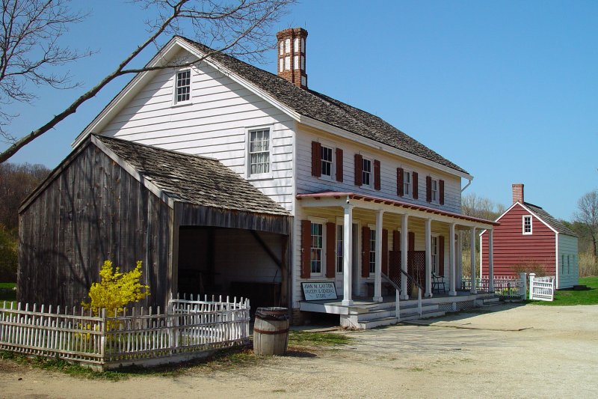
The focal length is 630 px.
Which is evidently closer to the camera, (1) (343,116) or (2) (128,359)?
(2) (128,359)

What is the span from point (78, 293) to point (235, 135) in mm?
6750

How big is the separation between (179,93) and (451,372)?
519 inches

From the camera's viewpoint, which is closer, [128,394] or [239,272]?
[128,394]

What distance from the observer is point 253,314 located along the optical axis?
59.0 feet

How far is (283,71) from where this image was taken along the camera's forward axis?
23797 mm

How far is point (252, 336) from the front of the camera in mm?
13852

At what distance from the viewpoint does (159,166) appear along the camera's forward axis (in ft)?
49.5

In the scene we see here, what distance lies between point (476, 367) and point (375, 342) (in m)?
3.41

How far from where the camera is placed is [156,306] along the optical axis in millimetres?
13258

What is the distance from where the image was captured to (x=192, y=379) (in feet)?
31.9

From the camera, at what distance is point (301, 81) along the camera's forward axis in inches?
925

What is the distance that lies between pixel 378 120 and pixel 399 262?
9.19 meters

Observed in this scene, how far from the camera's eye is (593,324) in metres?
19.8

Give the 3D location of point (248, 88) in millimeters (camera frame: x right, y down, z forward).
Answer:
(-1488, -3263, 18453)

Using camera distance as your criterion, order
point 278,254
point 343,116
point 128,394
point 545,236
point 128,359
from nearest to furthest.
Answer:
point 128,394, point 128,359, point 278,254, point 343,116, point 545,236

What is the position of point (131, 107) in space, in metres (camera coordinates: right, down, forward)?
(-5.67, -3.12, 21.22)

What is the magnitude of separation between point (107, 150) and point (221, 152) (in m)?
5.32

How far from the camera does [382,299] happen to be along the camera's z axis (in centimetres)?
1881

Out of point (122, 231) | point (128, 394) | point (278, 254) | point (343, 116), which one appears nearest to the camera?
point (128, 394)

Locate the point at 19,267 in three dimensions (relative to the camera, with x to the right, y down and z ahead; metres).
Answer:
(-7.05, 1.72, 15.79)

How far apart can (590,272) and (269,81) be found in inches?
1840

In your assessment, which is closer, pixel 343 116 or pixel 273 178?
pixel 273 178
